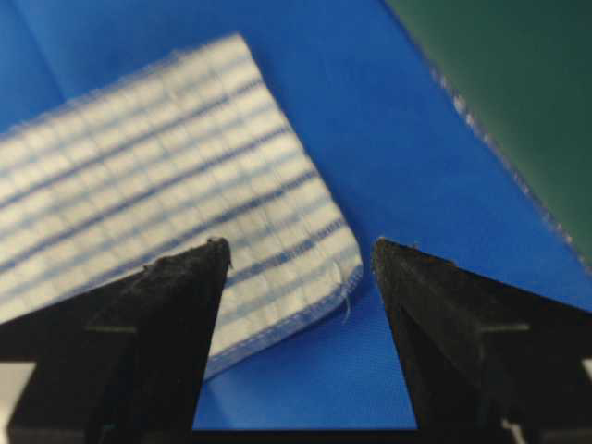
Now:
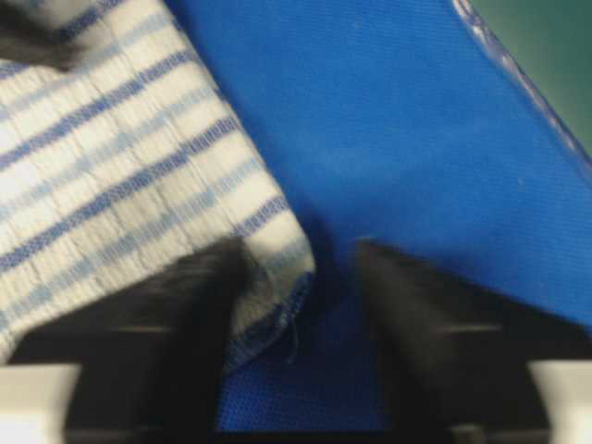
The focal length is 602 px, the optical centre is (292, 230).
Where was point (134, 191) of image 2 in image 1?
[249, 209]
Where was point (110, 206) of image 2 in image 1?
[234, 217]
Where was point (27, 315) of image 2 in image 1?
hidden
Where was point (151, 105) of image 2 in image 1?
[262, 157]
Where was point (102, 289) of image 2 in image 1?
hidden
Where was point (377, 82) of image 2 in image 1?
[405, 153]
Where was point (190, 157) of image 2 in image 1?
[285, 191]
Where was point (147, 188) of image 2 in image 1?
[257, 208]
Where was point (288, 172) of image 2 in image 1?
[345, 205]
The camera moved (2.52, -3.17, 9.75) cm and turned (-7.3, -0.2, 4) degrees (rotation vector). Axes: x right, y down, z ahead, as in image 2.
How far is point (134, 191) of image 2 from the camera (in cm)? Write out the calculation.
Match in image 1: (249, 209)
Lens distortion: small
With the camera's turn undone = (249, 209) rotated by (7.3, 0.2, -4) degrees = (247, 135)
Shift in x = 247 − 134 = 113 px
Pixels from centre = 247 − 292 = -45 px
Depth = (focal length × move right − pixels from centre × move ahead) ÷ shift = (602 × 2.52 − (-45) × 9.75) ÷ 113 = (1517.04 − (-438.75)) ÷ 113 = 1955.79 ÷ 113 = 17.3 cm
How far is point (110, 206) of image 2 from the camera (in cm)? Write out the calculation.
Match in image 1: (234, 217)
Lens distortion: small
With the camera's turn undone = (234, 217) rotated by (7.3, 0.2, -4) degrees = (232, 144)
Shift in x = 232 − 110 = 122 px
Pixels from centre = 232 − 292 = -60 px
Depth = (focal length × move right − pixels from centre × move ahead) ÷ shift = (602 × 2.52 − (-60) × 9.75) ÷ 122 = (1517.04 − (-585)) ÷ 122 = 2102.04 ÷ 122 = 17.2 cm
